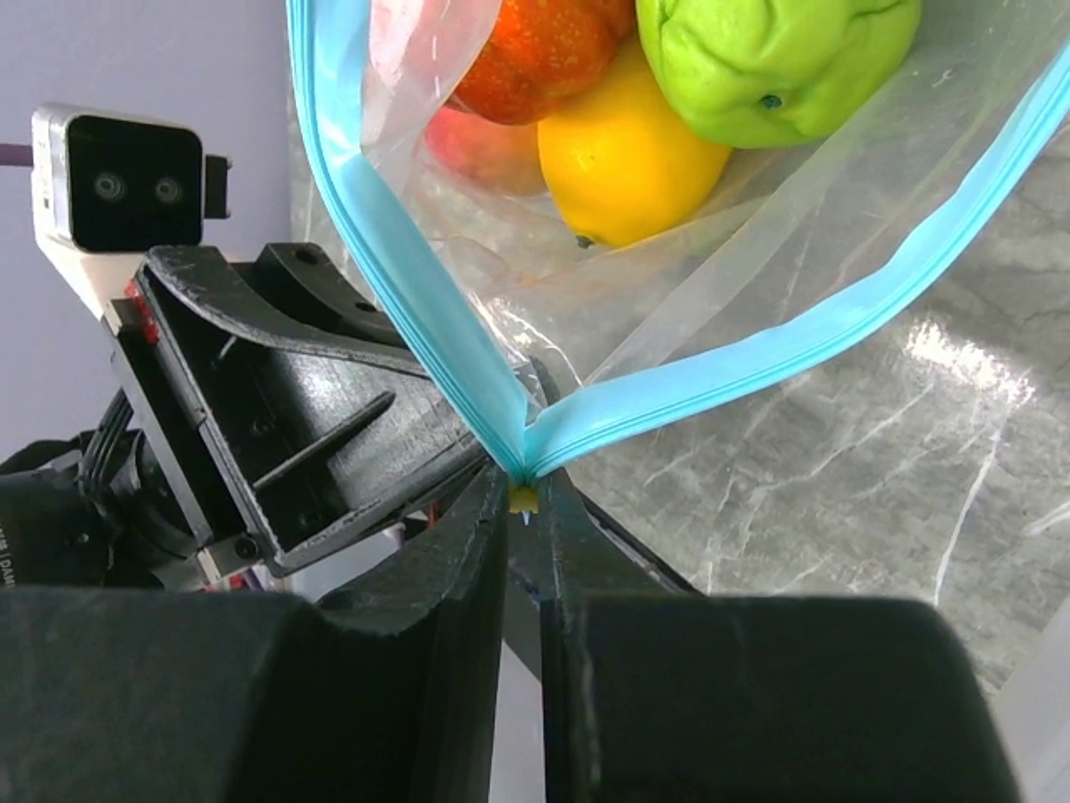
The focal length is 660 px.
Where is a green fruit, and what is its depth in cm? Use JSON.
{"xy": [759, 74], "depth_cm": 15.1}
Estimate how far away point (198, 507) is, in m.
0.181
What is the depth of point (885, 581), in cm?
22.8
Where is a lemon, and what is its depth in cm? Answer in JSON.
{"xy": [626, 168], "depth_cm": 21.1}
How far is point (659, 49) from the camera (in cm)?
16.0
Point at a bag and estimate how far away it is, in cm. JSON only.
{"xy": [815, 241], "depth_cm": 22.4}
